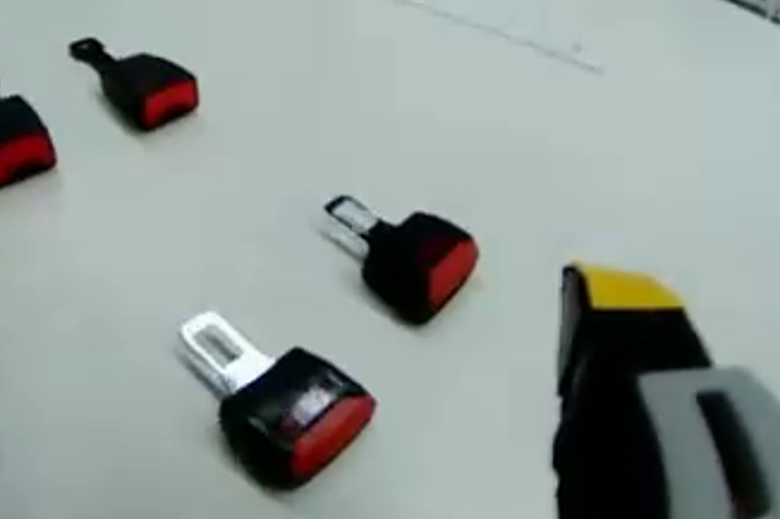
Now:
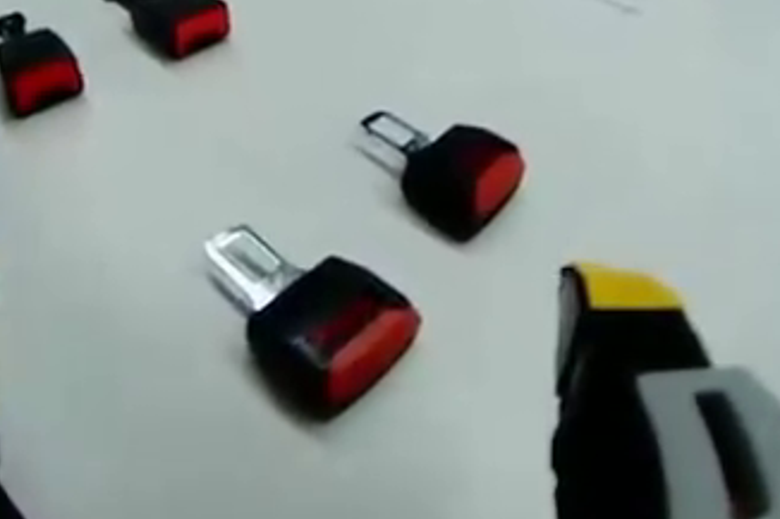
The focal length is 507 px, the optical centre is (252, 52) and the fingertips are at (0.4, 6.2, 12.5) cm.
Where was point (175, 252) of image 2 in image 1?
[151, 333]
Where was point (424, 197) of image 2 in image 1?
[383, 283]
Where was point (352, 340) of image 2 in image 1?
[315, 424]
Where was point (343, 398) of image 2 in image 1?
[306, 472]
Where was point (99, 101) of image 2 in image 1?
[71, 175]
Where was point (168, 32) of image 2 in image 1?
[138, 102]
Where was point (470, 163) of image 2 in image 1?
[426, 252]
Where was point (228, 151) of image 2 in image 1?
[197, 232]
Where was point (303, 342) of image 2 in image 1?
[270, 424]
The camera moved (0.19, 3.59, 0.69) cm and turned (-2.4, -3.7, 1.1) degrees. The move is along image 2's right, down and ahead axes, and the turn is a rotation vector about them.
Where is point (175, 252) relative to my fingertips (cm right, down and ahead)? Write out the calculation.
Match in image 1: (151, 333)
Lens distortion: too large to triangulate
Depth ≈ 20.4 cm
Right of the camera ≈ -3.3 cm
Down from the camera ≈ 8.6 cm
From the fingertips = (right, down, depth) − fingertips = (-3.3, 8.6, 20.4) − (0.4, 6.2, 12.5) = (-3.7, 2.4, 7.9) cm
Would the fingertips close on that exact spot? no
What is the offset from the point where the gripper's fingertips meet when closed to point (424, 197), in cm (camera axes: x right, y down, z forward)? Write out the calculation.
Match in image 1: (383, 283)
Lens distortion: too large to triangulate
Depth ≈ 21.3 cm
Right of the camera ≈ 7.8 cm
Down from the camera ≈ 6.6 cm
From the fingertips = (right, down, depth) − fingertips = (7.8, 6.6, 21.3) − (0.4, 6.2, 12.5) = (7.4, 0.4, 8.8) cm
Would the fingertips close on that exact spot? no
